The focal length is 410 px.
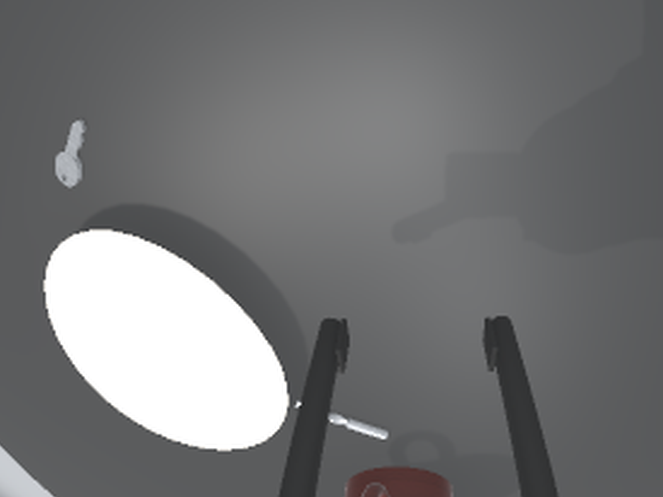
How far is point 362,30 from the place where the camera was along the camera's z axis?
131 mm

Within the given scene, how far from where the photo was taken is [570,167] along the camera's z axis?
0.139m

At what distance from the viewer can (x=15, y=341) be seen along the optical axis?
0.914 ft

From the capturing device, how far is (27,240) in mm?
215

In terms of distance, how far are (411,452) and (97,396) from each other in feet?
0.803

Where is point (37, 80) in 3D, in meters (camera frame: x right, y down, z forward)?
(-0.158, -0.080, 0.163)

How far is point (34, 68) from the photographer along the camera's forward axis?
0.160 m

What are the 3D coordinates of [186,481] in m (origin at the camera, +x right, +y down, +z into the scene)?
(-0.144, 0.213, 0.324)

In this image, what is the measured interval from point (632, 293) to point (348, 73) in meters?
0.168

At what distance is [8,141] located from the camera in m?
0.184

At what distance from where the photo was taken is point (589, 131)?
13.1cm

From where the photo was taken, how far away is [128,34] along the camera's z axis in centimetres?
14.6

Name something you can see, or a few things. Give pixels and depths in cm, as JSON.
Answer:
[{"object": "key", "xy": [68, 158], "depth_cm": 17.6}, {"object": "plate", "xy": [162, 341], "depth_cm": 22.2}]
